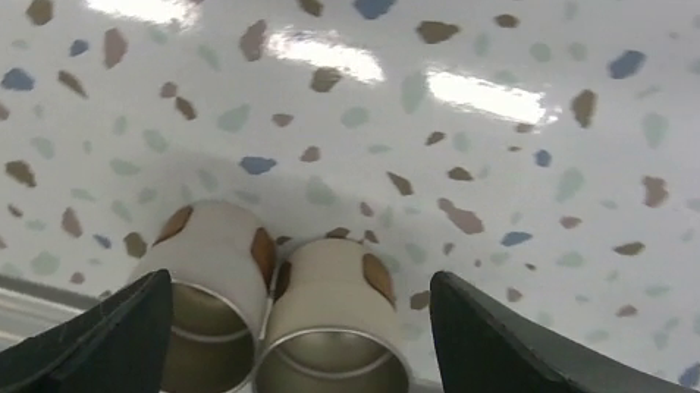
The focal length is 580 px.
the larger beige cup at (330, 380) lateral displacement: Right by 0.6 inches.
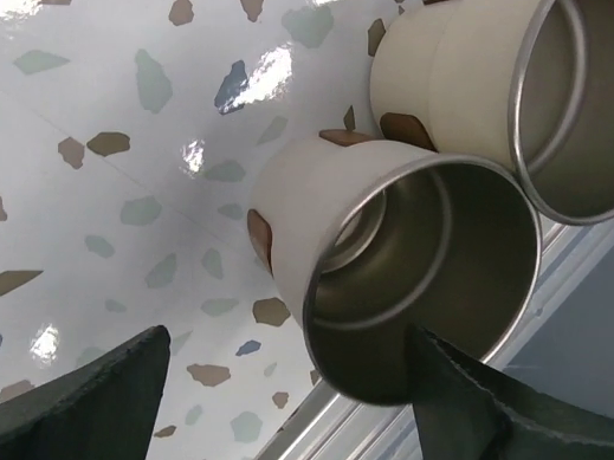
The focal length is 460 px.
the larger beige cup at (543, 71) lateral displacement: Right by 3.9 inches.
